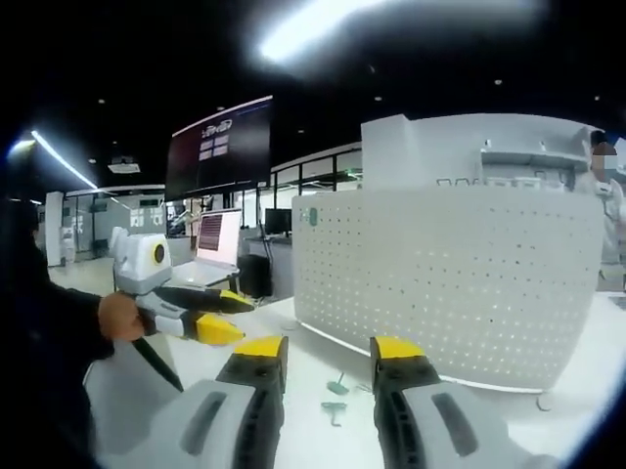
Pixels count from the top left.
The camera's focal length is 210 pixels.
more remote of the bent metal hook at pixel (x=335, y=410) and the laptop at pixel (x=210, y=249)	laptop
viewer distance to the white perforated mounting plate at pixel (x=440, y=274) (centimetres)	31
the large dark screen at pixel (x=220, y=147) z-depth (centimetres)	66
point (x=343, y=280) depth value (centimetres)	45
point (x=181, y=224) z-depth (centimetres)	415
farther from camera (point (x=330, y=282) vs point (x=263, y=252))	point (x=263, y=252)
